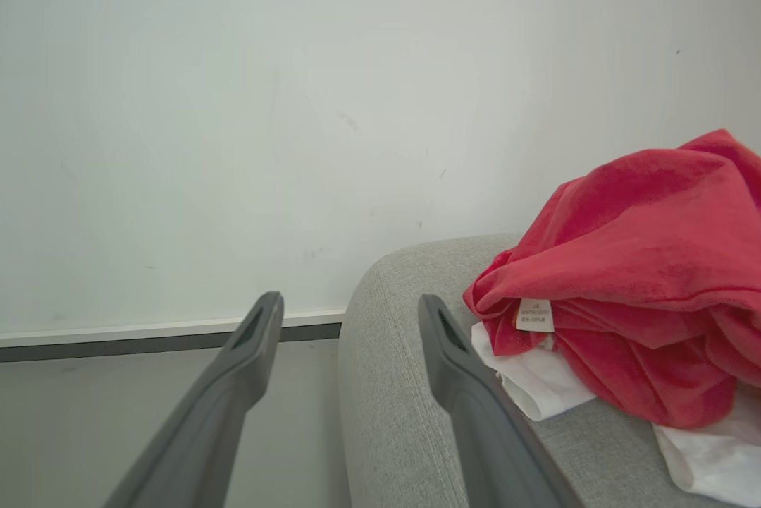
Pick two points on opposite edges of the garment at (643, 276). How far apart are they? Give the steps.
Actual size ≈ 13.2 cm
Edge pixels: (604, 164), (696, 426)
Size in the image = √((696 - 604)² + (426 - 164)²) = 278 px
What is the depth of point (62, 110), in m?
0.450
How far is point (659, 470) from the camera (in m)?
0.154
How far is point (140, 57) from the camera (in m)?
0.433
